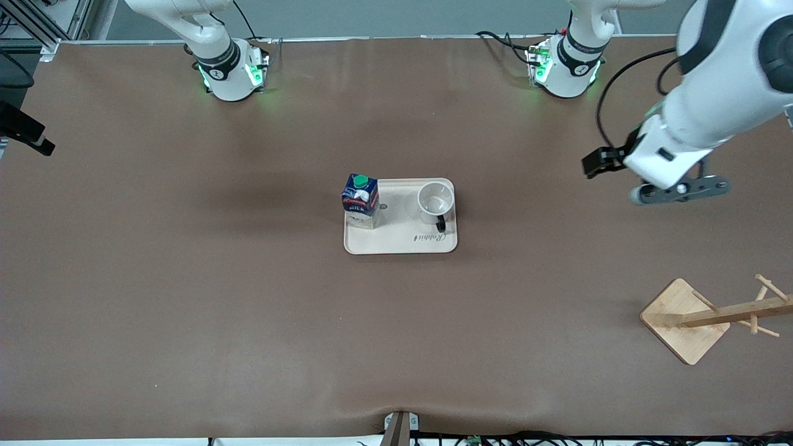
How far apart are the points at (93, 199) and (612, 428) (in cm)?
149.4
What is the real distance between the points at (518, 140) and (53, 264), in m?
1.35
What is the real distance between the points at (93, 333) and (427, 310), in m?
0.85
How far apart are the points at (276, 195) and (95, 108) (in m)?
0.68
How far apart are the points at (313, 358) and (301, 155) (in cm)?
57.8
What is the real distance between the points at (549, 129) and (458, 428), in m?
0.87
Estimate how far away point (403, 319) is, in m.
1.04
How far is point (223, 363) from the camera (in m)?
1.01
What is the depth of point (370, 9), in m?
2.47
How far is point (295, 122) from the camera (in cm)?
125.2
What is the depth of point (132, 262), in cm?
110.9
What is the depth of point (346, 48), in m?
1.34
